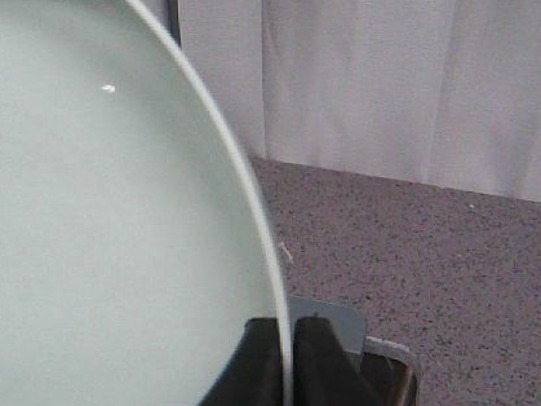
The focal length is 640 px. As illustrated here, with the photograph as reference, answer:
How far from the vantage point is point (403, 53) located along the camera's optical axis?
0.481m

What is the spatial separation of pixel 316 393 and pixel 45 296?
3.46 inches

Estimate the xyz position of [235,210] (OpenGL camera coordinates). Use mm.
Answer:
(-7, -1, -131)

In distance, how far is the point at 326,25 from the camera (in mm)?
494

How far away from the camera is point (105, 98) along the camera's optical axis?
5.62 inches

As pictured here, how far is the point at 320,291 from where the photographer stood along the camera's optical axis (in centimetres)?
45.3

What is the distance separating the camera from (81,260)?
149 mm

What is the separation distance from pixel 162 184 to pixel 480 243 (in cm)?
39.8

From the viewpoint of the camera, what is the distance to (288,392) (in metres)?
0.105

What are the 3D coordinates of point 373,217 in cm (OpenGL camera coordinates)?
(8.4, -1.2, -51.4)

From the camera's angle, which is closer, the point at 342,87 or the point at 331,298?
the point at 331,298

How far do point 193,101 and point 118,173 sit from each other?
0.026m

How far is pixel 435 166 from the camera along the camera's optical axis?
538 millimetres

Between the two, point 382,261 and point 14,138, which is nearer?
point 14,138

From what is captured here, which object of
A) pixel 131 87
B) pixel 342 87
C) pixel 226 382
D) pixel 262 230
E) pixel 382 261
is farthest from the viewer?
pixel 342 87

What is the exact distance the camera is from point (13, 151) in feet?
0.499

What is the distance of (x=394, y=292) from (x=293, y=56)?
20.8 cm

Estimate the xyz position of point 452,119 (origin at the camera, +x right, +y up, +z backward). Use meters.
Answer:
(0.147, 0.067, -0.511)

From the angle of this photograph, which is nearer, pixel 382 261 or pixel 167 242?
pixel 167 242

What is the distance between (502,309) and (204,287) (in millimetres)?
352

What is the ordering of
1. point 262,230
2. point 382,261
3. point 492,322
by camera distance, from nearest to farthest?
point 262,230 < point 492,322 < point 382,261

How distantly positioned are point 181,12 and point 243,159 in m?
0.404

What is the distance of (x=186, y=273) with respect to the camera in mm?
140
